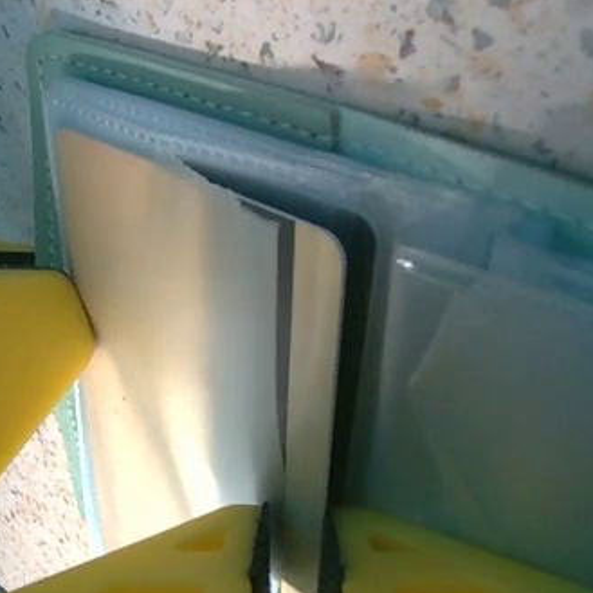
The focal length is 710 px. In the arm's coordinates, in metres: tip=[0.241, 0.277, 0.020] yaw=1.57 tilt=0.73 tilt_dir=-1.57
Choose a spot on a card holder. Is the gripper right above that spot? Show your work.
Card holder: pixel (570, 379)
Where the gripper would land: (294, 539)
Error right in the picture ≈ 0.029 m
Error up in the picture ≈ 0.035 m
Picture right, in the arm's axes = (cos(yaw), sin(yaw)) = (cos(1.57), sin(1.57)) = (0.001, 1.000)
Picture up, in the arm's axes = (-sin(yaw), cos(yaw)) = (-1.000, 0.001)
Move = error right · picture right + error up · picture up = 0.029 · (0.001, 1.000) + 0.035 · (-1.000, 0.001) = (-0.035, 0.029) m
New position = tip + move = (0.241, 0.277) + (-0.035, 0.029) = (0.206, 0.306) m
Distance to move = √((-0.035)² + 0.029²) = 0.045 m
Lined up (within 0.02 m)? 0.045 ≥ 0.02, so no
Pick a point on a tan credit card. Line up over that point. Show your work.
Tan credit card: pixel (182, 327)
Where the gripper would land: (294, 539)
Error right in the picture ≈ -0.022 m
Error up in the picture ≈ 0.023 m
Picture right, in the arm's axes = (cos(yaw), sin(yaw)) = (cos(1.57), sin(1.57)) = (0.001, 1.000)
Picture up, in the arm's axes = (-sin(yaw), cos(yaw)) = (-1.000, 0.001)
Move = error right · picture right + error up · picture up = -0.022 · (0.001, 1.000) + 0.023 · (-1.000, 0.001) = (-0.023, -0.022) m
New position = tip + move = (0.241, 0.277) + (-0.023, -0.022) = (0.218, 0.255) m
Distance to move = √((-0.023)² + (-0.022)²) = 0.032 m
Already lined up (within 0.02 m)? 0.032 ≥ 0.02, so no
